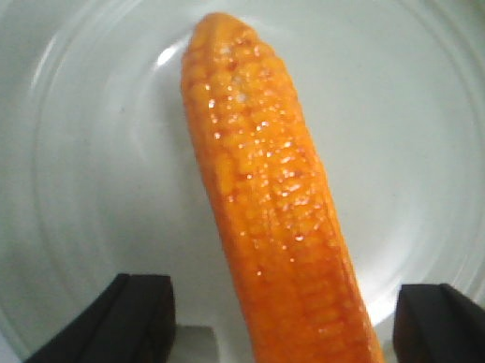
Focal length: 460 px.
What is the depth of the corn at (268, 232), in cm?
13.4
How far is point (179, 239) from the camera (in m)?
0.16
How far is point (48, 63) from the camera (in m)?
0.15
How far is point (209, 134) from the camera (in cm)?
12.8
